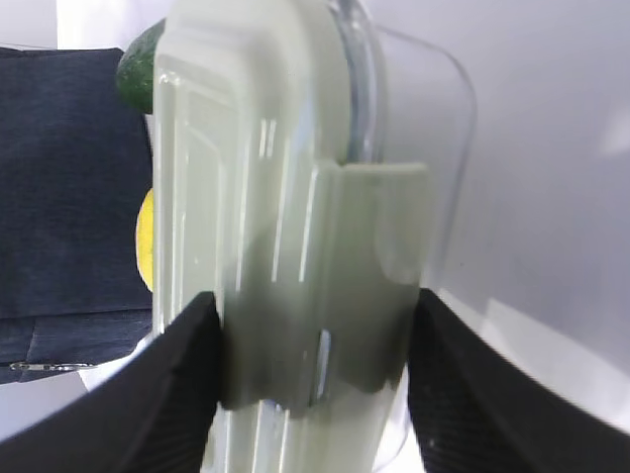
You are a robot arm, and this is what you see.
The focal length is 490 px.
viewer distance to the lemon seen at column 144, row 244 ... 25 centimetres
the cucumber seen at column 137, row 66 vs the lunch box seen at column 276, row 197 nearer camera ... the lunch box
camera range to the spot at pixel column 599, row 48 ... 10 centimetres
